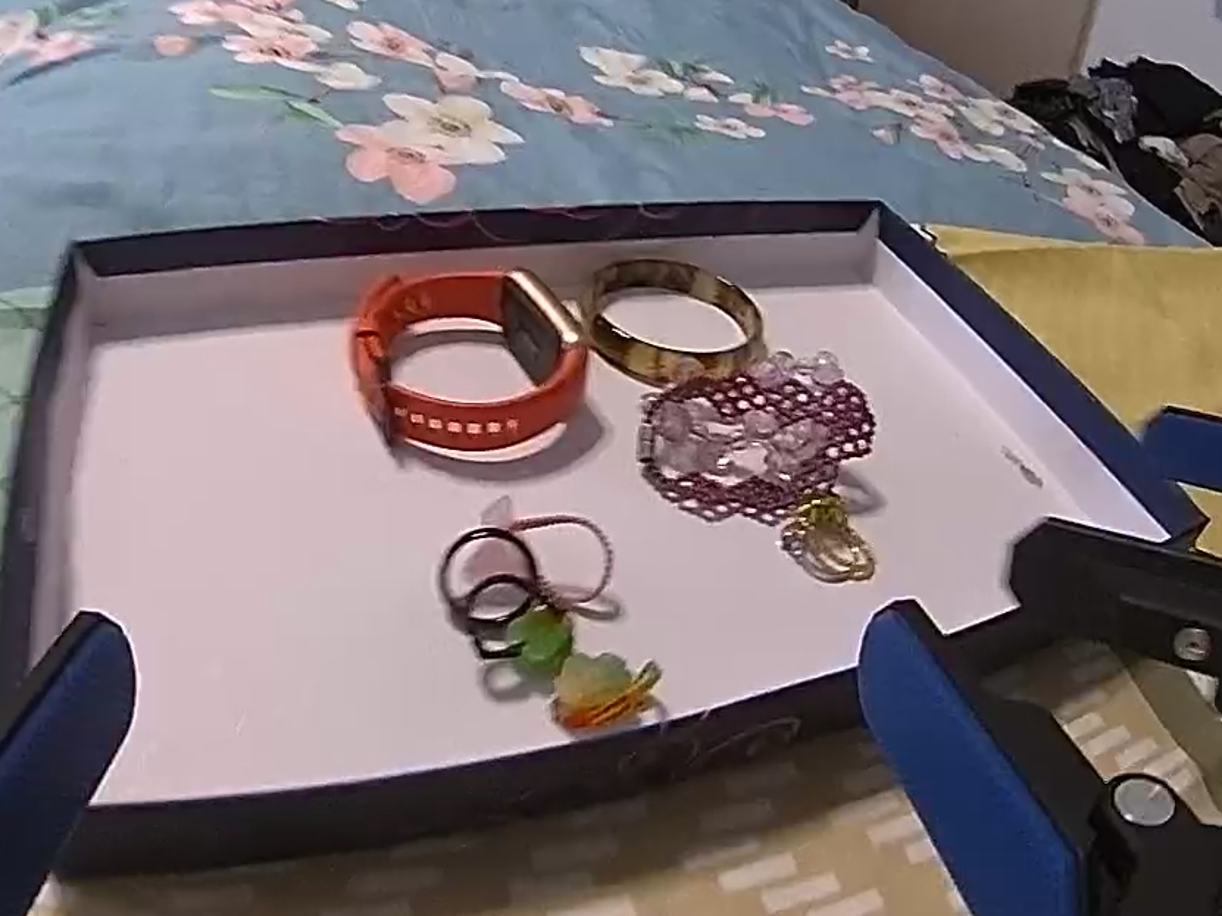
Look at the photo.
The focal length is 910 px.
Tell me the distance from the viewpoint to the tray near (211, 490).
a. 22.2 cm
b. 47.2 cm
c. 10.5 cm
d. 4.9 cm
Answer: a
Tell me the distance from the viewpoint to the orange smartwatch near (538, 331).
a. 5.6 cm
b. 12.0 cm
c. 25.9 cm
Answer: c
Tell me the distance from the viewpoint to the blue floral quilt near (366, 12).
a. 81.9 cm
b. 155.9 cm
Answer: a
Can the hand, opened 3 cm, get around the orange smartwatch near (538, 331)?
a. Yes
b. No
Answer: b
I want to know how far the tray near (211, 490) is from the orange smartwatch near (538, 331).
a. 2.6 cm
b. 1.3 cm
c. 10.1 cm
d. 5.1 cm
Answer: c
